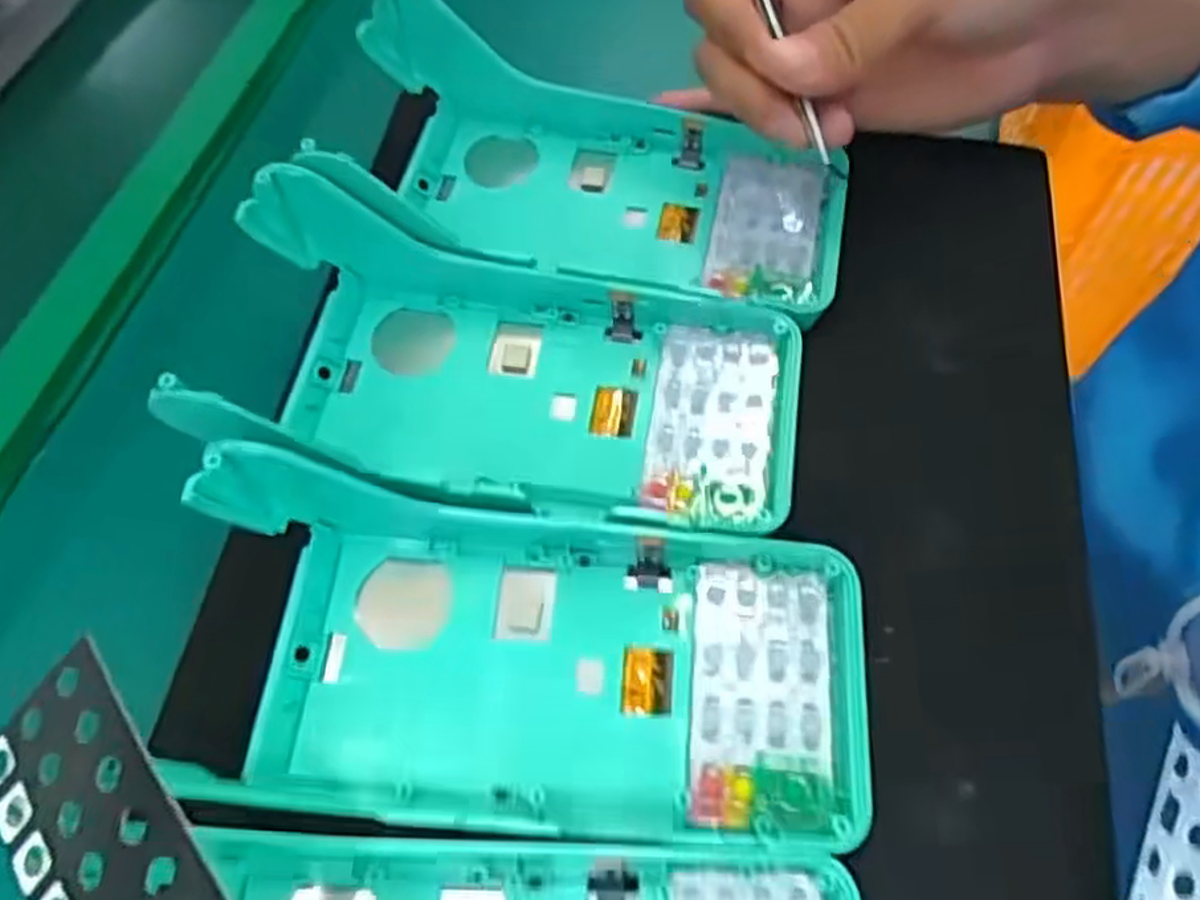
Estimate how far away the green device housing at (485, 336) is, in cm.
25.8
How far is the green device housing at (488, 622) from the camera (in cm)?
21.2
